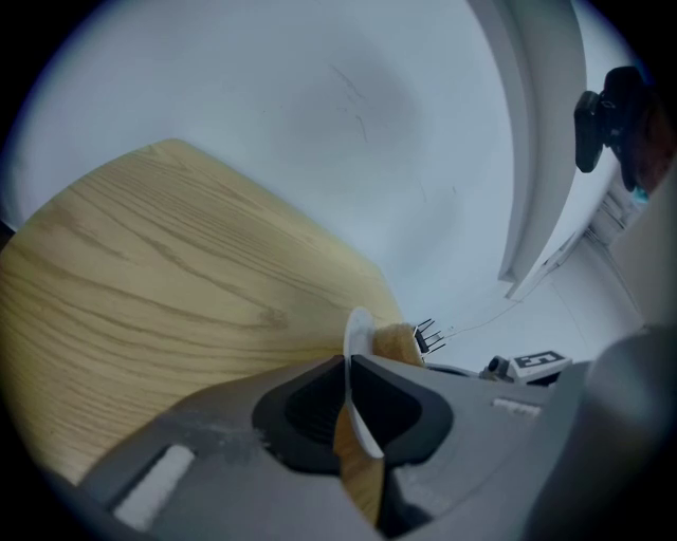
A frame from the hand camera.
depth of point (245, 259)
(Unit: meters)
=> around 0.158 meters
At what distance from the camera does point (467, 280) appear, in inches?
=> around 32.8 inches
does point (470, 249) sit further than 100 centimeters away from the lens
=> no
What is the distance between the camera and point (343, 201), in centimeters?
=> around 33.3 centimeters
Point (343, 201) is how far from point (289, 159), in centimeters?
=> around 14.1 centimeters
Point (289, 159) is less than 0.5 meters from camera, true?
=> yes
